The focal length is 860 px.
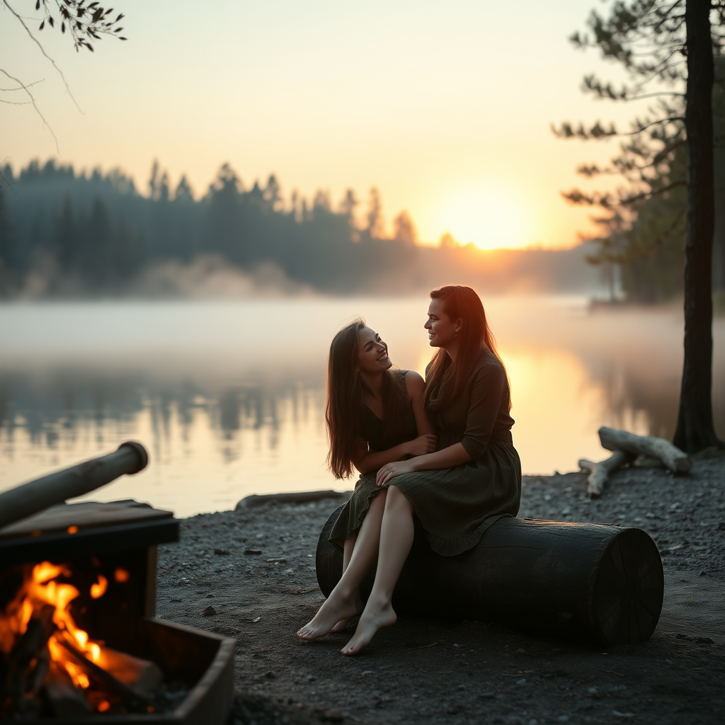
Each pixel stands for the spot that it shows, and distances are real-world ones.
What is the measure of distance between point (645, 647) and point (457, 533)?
3.49 ft

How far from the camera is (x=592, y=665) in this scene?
13.0 feet

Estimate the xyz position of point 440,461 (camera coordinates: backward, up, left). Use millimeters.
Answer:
(-4566, -528, -411)

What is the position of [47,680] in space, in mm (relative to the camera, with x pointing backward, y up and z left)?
(-2914, -1075, 1065)

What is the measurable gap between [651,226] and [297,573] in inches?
393

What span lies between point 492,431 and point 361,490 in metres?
0.78

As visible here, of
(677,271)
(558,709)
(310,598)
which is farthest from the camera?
(677,271)

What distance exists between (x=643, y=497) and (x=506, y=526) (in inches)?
166

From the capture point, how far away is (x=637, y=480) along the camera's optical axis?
8.88 metres

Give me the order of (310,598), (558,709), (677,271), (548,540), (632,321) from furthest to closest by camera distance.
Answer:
(632,321)
(677,271)
(310,598)
(548,540)
(558,709)

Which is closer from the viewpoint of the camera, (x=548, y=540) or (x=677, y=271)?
(x=548, y=540)

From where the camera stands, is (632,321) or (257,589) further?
(632,321)

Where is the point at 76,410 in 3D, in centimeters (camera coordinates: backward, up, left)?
(-1872, -105, 621)

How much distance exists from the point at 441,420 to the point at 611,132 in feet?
27.8

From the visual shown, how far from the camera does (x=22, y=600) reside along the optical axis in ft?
10.1

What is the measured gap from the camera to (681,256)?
40.2 meters

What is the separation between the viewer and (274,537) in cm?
734

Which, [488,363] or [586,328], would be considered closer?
[488,363]

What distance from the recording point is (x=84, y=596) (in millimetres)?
3398

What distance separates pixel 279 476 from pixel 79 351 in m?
35.4

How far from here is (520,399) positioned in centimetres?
2003

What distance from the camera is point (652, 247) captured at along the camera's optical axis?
40.5ft

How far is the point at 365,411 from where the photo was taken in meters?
4.77
